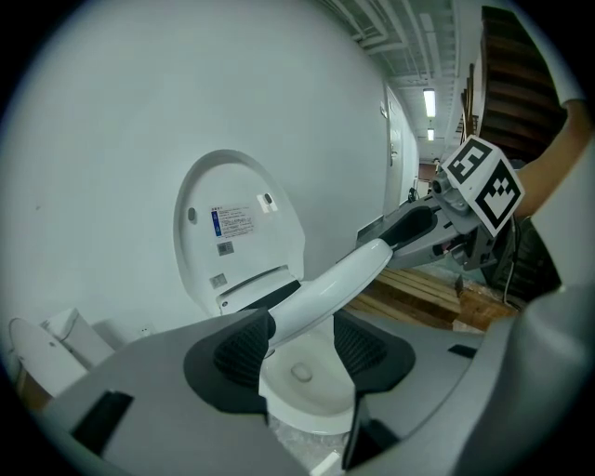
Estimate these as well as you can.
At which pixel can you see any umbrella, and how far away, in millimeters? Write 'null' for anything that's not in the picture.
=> null
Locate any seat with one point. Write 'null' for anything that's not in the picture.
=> (344, 274)
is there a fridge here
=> no
